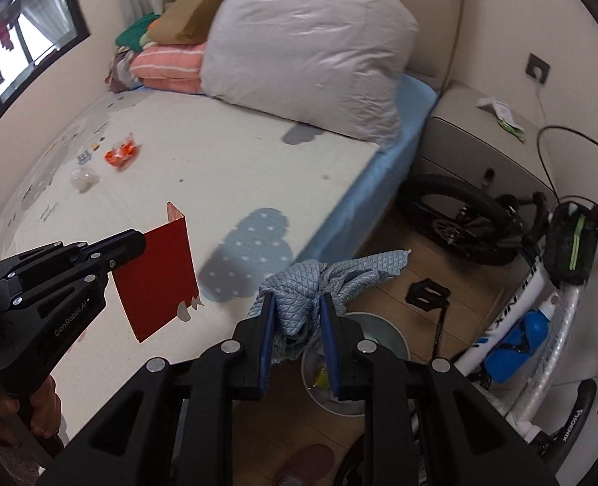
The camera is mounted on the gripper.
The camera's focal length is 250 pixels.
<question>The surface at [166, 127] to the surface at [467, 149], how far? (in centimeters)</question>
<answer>80.6 centimeters</answer>
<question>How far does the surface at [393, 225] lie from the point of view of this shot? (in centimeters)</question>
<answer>89.3 centimeters</answer>
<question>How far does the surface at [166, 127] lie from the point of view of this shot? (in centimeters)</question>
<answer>54.1 centimeters</answer>
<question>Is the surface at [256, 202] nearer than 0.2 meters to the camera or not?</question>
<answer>no</answer>
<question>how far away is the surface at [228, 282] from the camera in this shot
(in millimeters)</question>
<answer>311 millimeters</answer>
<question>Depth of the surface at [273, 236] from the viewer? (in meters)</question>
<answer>0.338 meters</answer>
